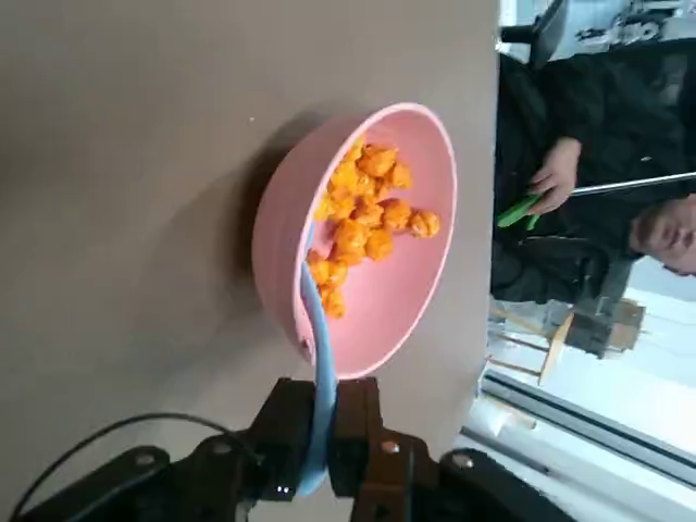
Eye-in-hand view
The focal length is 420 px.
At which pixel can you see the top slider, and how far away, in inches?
This photo doesn't show any top slider.
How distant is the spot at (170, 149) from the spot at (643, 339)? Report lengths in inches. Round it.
198 inches
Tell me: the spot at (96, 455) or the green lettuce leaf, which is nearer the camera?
I can't answer that: there isn't a green lettuce leaf in the photo.
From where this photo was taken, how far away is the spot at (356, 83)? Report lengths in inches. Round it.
9 inches
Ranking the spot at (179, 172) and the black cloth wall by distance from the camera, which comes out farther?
I can't tell, because I don't see any black cloth wall.
